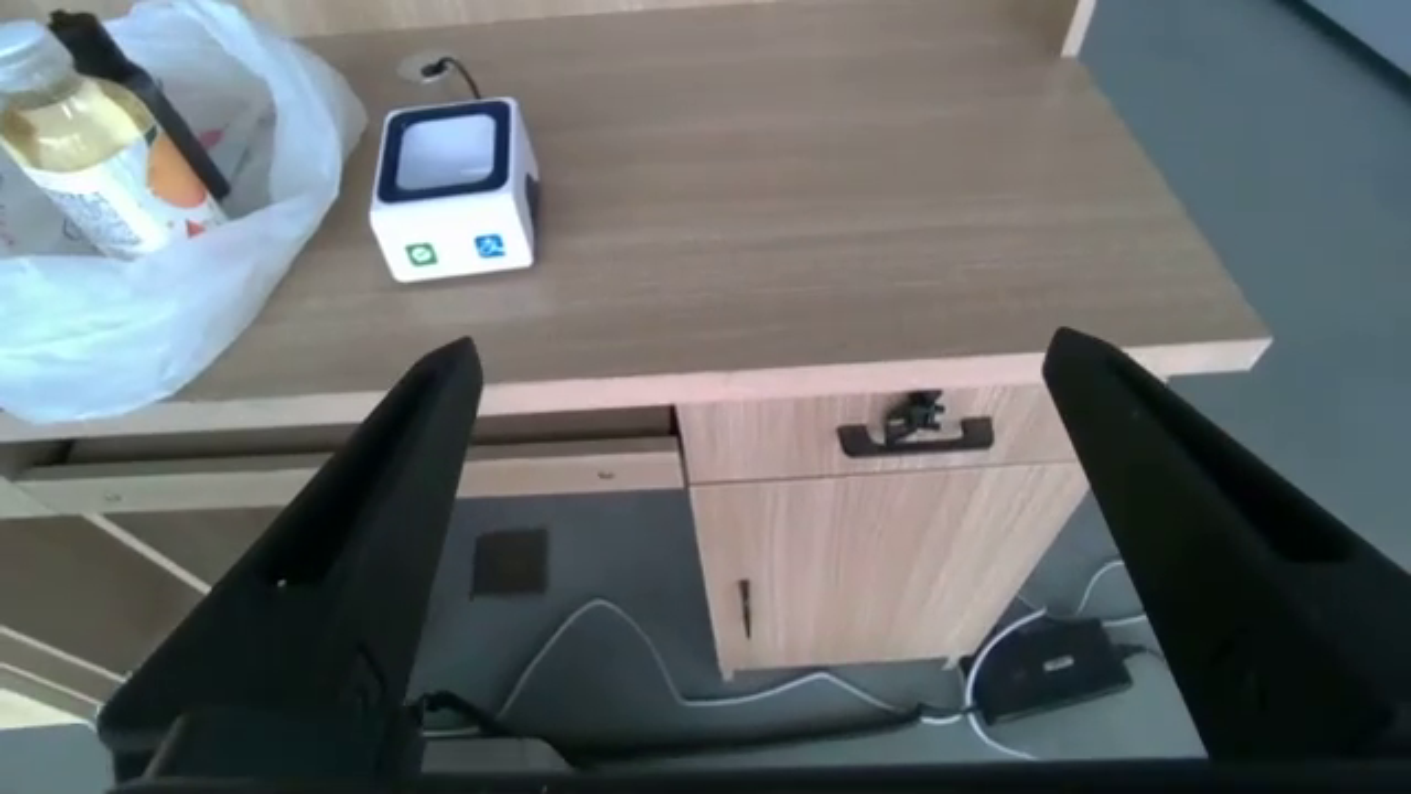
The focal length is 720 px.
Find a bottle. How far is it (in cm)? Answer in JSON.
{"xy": [84, 140], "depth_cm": 37.8}
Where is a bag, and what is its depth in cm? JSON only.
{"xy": [115, 327], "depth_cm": 40.1}
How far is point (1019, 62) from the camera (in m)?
0.629
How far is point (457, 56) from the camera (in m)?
0.683
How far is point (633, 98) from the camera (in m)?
0.620
